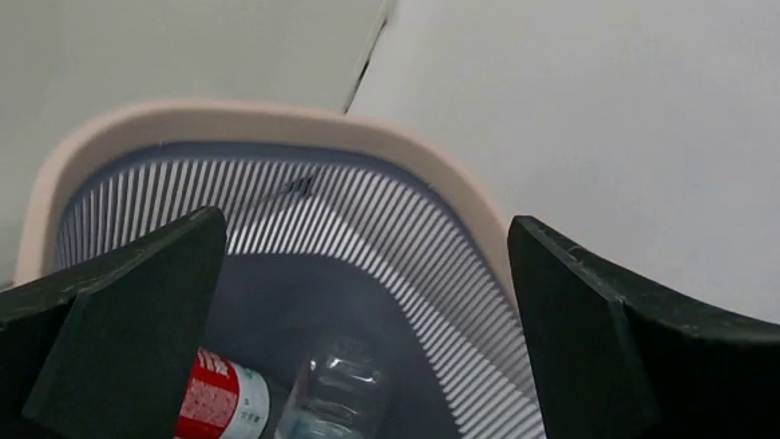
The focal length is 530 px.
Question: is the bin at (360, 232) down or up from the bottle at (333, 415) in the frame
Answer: up

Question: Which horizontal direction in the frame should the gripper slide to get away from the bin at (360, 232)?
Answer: right

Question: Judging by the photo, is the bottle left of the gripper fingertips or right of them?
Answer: left

